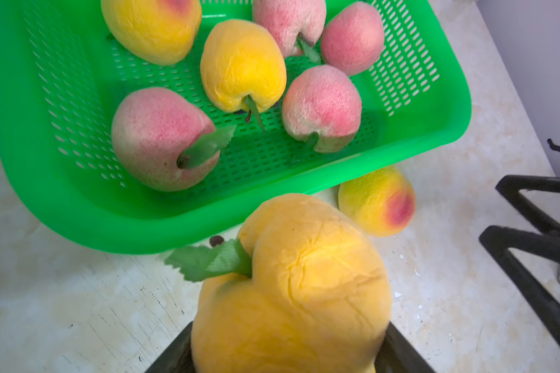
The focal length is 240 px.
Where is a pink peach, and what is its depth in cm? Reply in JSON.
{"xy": [160, 124], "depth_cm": 15.4}
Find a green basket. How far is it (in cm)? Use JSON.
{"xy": [57, 73], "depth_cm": 14.7}
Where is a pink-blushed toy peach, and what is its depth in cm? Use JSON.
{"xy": [377, 199], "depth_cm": 21.7}
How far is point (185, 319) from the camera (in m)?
0.199
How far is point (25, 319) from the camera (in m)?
0.166
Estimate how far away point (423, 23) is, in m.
0.263
